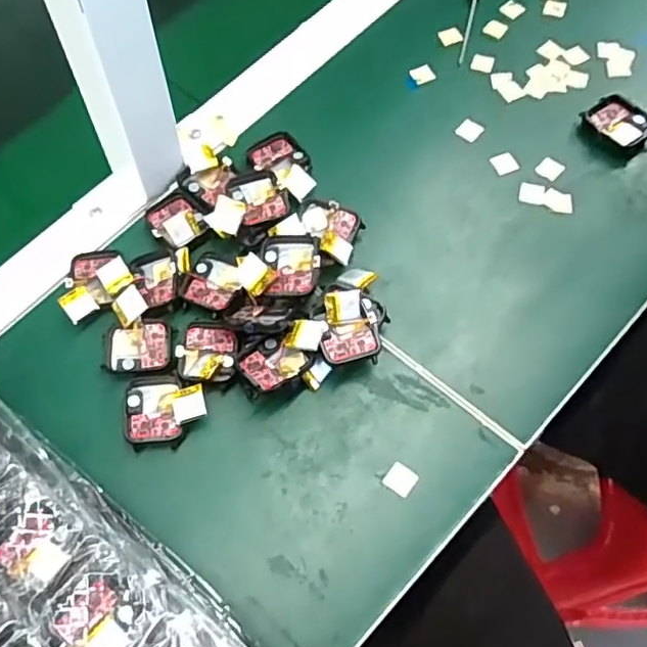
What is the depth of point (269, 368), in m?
0.355
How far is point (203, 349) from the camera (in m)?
0.371
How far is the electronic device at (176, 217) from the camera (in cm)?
41.7
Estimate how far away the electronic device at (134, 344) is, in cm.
38.4
